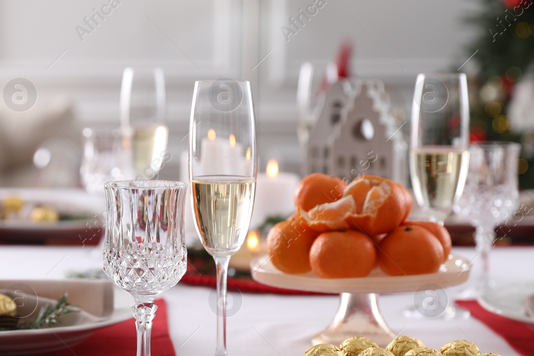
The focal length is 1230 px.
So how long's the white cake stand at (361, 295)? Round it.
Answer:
20 cm
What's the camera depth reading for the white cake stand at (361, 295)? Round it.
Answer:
119 cm
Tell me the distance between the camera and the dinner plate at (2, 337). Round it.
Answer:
108 cm
